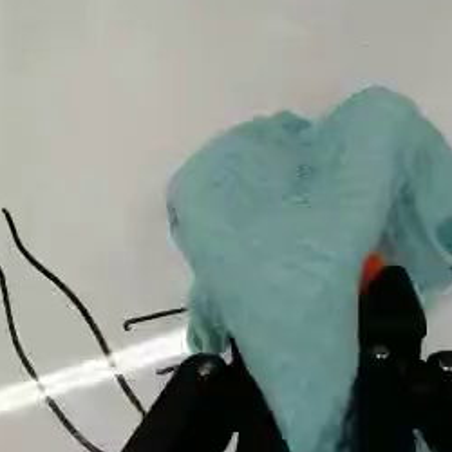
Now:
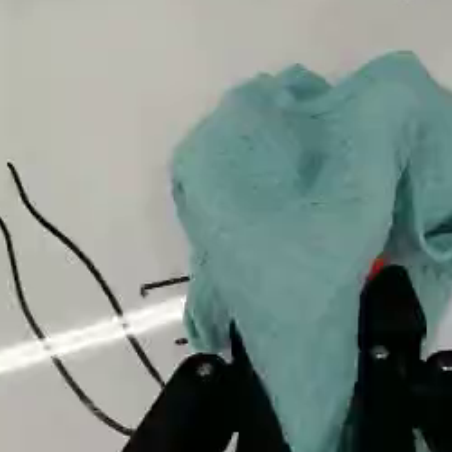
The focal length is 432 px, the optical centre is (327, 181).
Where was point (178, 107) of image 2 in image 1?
[160, 154]
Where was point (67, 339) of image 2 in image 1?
[59, 378]
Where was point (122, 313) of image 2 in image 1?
[108, 352]
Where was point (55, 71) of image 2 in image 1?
[48, 124]
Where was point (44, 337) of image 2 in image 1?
[37, 376]
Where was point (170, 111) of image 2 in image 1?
[154, 158]
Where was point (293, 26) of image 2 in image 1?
[266, 78]
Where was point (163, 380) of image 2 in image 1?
[144, 408]
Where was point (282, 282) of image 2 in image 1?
moved
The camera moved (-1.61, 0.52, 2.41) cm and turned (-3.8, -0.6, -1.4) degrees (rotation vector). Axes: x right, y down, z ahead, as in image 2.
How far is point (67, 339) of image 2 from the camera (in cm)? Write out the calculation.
Same point in image 1: (59, 378)
Lens distortion: small
Corrected for the turn = (59, 378) rotated by (3.8, 0.6, 1.4) degrees = (68, 337)
Shift in y = 337 - 339 = -2 px, too small to triangulate
Depth ≈ 19.9 cm
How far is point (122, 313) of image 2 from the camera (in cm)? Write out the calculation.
Same point in image 1: (108, 352)
Lens distortion: small
Corrected for the turn = (108, 352) rotated by (3.8, 0.6, 1.4) degrees = (115, 314)
Shift in x = 115 - 122 = -7 px, too small to triangulate
Depth ≈ 20.4 cm
